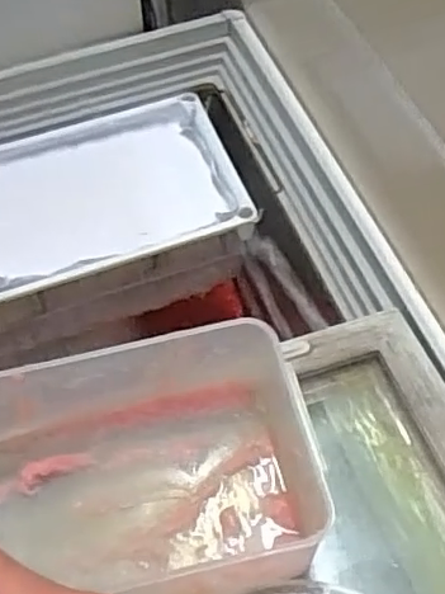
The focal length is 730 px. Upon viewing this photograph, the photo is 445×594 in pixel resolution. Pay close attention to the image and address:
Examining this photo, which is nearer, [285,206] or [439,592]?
[439,592]

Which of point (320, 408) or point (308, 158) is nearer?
point (320, 408)

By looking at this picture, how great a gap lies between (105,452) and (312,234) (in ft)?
1.32

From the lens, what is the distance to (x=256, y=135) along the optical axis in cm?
102.9

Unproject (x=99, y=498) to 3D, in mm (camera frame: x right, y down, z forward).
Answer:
(-114, 187, 656)

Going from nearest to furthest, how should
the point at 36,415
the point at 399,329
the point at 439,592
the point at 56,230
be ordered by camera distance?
1. the point at 439,592
2. the point at 36,415
3. the point at 399,329
4. the point at 56,230

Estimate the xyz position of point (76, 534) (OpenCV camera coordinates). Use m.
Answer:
(-0.132, 0.216, 0.636)

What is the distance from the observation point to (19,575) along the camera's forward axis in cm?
41.4

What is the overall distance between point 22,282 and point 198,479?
14.95 inches

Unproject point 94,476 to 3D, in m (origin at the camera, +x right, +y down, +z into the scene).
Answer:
(-0.121, 0.170, 0.669)

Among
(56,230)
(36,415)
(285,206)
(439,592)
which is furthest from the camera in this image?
(56,230)

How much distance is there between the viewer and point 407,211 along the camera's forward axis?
98.4 centimetres

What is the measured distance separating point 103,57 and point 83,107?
7.5 cm

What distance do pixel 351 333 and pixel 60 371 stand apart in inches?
12.13

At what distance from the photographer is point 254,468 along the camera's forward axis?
669 millimetres

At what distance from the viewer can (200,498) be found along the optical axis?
65.4 centimetres

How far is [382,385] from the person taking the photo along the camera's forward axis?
73.9 centimetres

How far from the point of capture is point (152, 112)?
3.505ft

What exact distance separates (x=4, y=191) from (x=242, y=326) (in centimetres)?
56.3

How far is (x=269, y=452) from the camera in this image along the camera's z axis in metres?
0.68

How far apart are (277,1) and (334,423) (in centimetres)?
68.2

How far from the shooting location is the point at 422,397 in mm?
721

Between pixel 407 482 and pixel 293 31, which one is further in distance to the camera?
pixel 293 31
